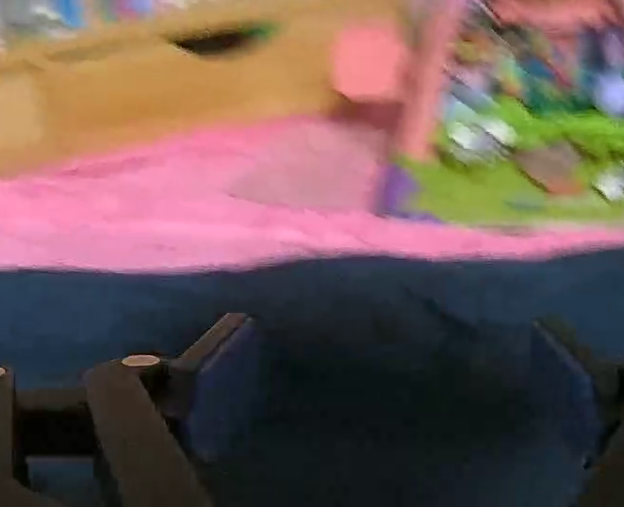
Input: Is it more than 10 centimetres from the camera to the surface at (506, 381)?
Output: Yes.
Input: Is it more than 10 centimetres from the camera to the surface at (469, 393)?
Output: Yes.
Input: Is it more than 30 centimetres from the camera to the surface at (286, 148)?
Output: Yes.
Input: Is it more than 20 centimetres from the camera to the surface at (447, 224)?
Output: Yes.
